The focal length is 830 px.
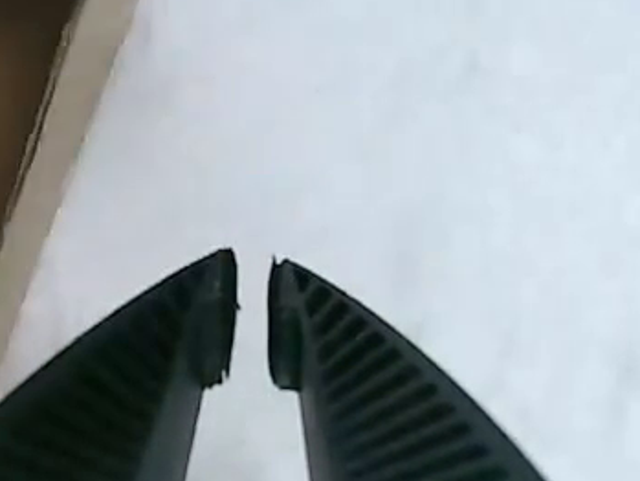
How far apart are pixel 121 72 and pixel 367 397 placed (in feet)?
0.363

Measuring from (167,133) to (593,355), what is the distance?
11.2 cm

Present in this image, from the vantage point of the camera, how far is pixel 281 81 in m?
0.187

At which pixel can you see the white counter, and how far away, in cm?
(514, 28), 18.8 cm

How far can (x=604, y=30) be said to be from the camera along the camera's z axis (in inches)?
7.46

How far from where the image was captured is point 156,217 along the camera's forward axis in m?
0.191

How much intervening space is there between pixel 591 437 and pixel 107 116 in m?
0.136

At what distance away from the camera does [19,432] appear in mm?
94

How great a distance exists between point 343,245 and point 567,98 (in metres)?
0.061

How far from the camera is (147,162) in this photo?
0.618 ft

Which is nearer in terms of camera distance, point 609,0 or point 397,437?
point 397,437

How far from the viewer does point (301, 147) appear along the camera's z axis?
0.190 metres

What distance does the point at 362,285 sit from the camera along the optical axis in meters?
0.197

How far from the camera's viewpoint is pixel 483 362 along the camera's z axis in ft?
0.661

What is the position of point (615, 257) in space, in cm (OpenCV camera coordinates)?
(6.8, 0.4, 19.9)

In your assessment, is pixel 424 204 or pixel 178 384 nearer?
pixel 178 384

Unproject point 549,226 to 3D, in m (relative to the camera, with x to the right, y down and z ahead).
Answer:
(0.053, -0.003, 0.196)
